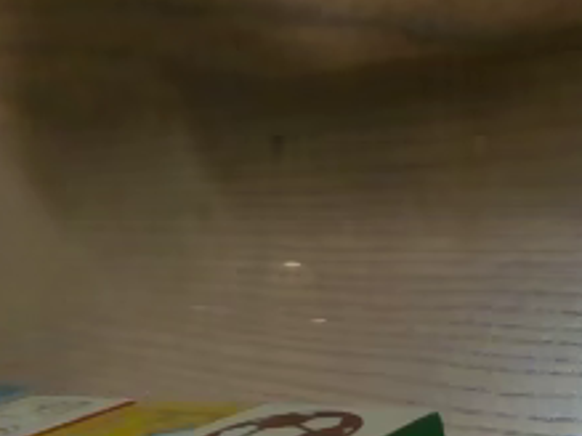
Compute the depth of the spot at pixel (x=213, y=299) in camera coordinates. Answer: 0.270 m
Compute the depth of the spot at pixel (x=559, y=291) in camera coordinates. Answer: 0.190 m
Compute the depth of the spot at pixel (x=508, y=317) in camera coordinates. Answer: 0.200 m
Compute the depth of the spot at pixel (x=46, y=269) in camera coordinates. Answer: 0.331 m
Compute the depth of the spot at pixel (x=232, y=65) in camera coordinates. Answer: 0.253 m
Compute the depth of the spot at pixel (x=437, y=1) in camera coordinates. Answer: 0.205 m
